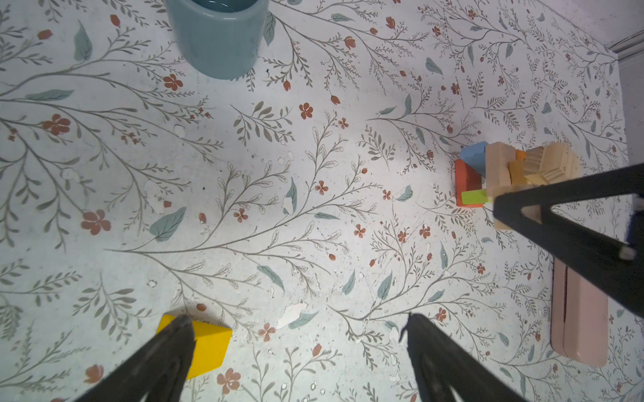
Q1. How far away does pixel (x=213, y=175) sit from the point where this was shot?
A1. Roughly 20.8 centimetres

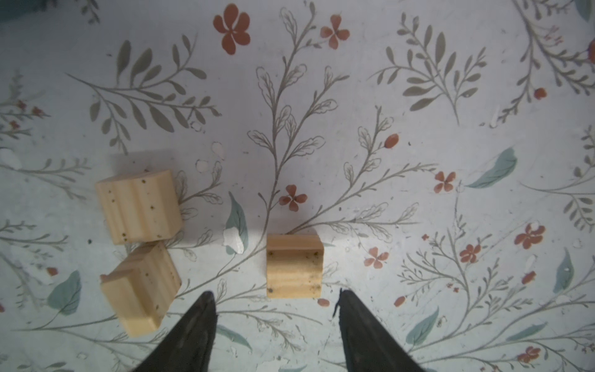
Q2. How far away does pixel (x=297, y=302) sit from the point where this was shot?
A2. Roughly 13.3 centimetres

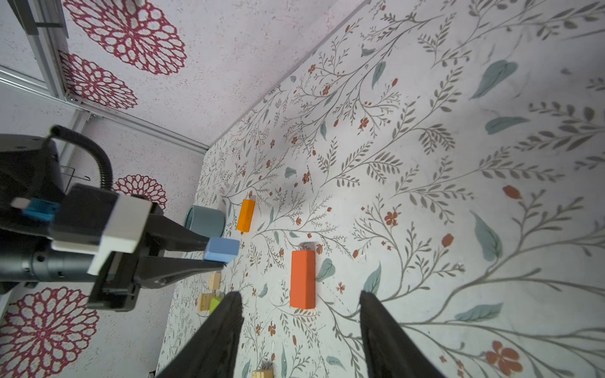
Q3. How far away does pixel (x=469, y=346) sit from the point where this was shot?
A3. Roughly 13.9 centimetres

